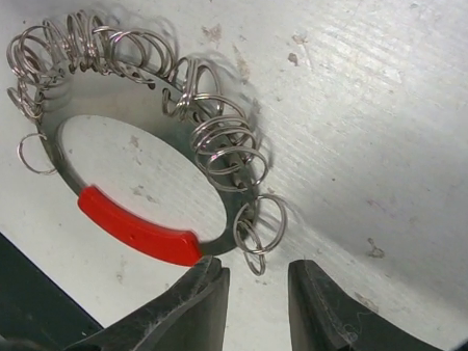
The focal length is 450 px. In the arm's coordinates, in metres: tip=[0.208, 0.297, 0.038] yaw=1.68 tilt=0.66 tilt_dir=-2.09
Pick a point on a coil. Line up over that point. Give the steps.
Coil: pixel (79, 43)
Going straight down, the gripper lands at: (299, 223)
Offset right in the picture ~ -0.111 m
Offset up in the picture ~ 0.056 m
Picture right, in the arm's axes = (cos(yaw), sin(yaw)) = (cos(1.68), sin(1.68)) = (-0.109, 0.994)
Picture up, in the arm's axes = (-sin(yaw), cos(yaw)) = (-0.994, -0.109)
Move = offset right * picture right + offset up * picture up = -0.111 * (-0.109, 0.994) + 0.056 * (-0.994, -0.109) = (-0.044, -0.116) m
Goal = tip + move = (0.208, 0.297) + (-0.044, -0.116) = (0.164, 0.181) m
Distance to move = sqrt((-0.044)**2 + (-0.116)**2) = 0.124 m
Lined up already (within 0.02 m)? 0.124 >= 0.02, so no
